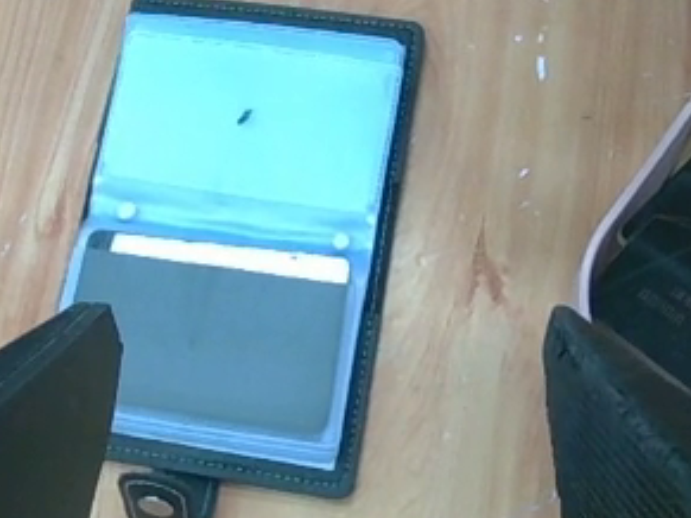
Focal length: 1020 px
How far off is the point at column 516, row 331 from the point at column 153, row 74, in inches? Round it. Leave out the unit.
6
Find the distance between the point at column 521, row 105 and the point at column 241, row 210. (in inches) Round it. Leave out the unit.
4
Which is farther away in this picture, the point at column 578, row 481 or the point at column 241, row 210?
point at column 241, row 210
